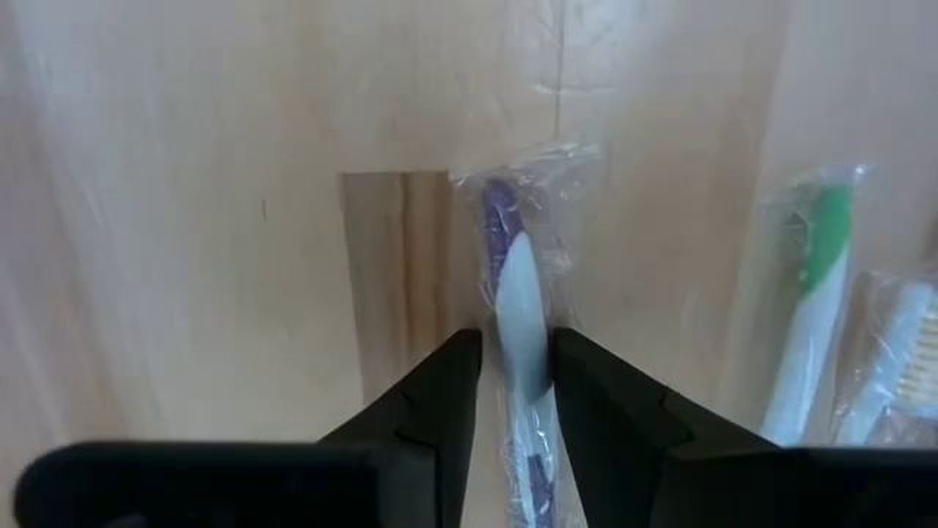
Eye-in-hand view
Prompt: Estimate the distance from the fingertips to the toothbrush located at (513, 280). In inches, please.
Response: about 1.0 inches

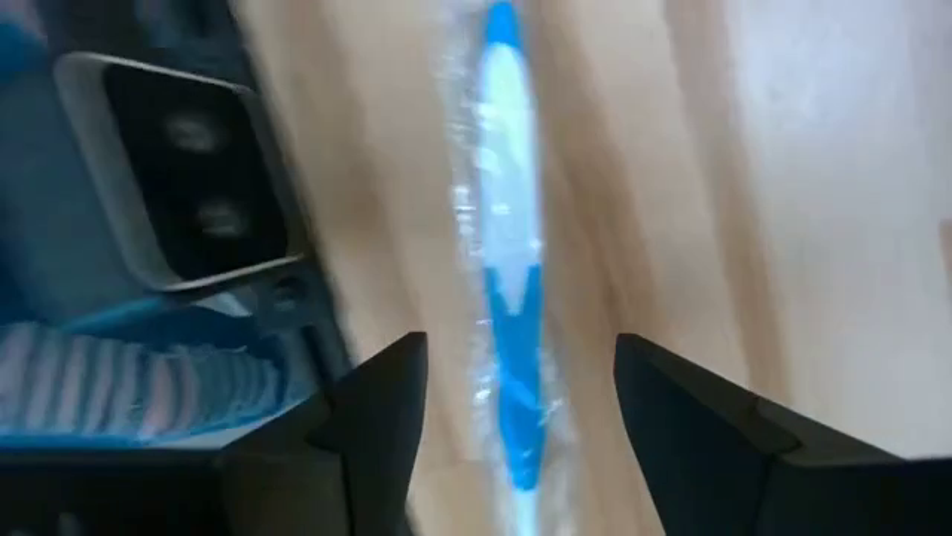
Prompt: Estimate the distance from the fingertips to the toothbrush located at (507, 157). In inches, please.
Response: about 1.7 inches

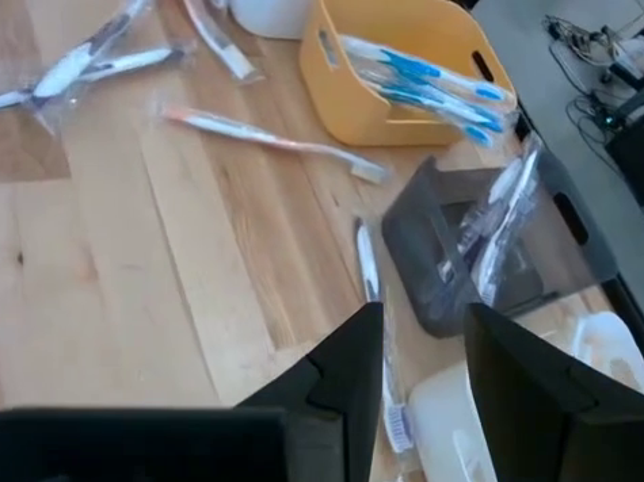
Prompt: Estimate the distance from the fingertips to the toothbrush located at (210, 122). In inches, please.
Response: about 11.5 inches

